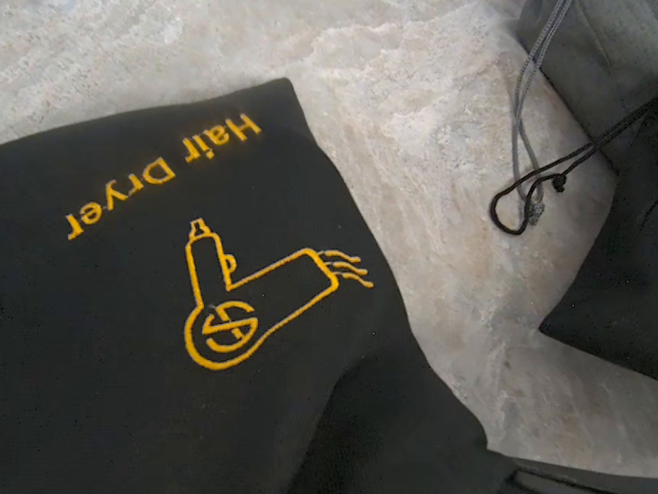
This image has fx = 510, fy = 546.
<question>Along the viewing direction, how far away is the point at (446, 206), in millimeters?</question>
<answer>Approximately 348 mm.</answer>
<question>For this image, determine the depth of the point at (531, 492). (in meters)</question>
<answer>Approximately 0.140 m.</answer>
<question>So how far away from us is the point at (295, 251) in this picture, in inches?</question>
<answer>Approximately 9.0 in.</answer>
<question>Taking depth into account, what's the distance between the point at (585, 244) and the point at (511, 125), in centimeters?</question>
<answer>Approximately 10.2 cm.</answer>
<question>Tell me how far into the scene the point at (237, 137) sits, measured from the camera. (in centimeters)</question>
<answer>Approximately 25.6 cm.</answer>
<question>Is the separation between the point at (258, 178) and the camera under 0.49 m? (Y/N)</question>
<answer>Y.</answer>
